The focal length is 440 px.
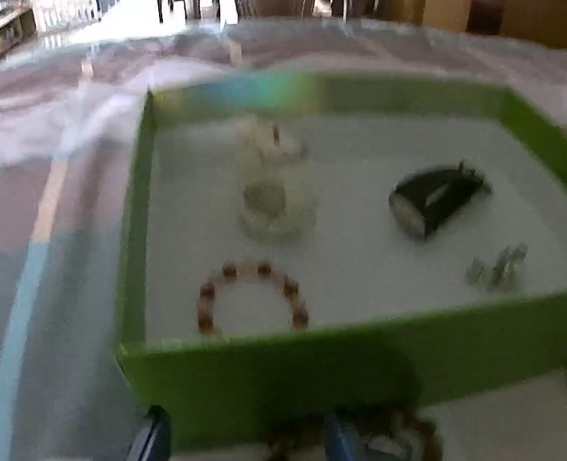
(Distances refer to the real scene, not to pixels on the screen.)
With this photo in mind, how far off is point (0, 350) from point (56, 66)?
47.9cm

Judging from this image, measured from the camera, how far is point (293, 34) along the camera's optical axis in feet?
1.991

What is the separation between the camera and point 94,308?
0.702 ft

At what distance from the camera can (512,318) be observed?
0.139 m

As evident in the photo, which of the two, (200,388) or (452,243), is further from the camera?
(452,243)

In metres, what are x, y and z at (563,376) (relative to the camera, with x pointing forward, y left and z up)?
(0.193, -0.157, -0.072)

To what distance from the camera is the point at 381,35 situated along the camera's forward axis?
637 mm

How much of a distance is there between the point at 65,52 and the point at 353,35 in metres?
0.440

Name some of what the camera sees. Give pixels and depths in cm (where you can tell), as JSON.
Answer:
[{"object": "green box", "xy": [386, 351], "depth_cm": 13.5}, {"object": "red bead bracelet", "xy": [254, 298]}, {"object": "black watch", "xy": [436, 196]}]

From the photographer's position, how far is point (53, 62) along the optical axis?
0.543 meters

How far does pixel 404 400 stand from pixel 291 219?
0.375ft

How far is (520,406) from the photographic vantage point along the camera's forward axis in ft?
0.590

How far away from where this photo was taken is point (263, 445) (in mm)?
164

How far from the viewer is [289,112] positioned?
11.59 inches

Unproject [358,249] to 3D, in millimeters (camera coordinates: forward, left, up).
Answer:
(254, -44, -10)

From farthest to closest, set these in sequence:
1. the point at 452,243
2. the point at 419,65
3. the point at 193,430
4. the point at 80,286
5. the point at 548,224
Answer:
the point at 419,65 > the point at 548,224 > the point at 452,243 > the point at 80,286 > the point at 193,430

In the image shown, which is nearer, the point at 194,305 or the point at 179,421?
the point at 179,421

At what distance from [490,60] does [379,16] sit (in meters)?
2.152
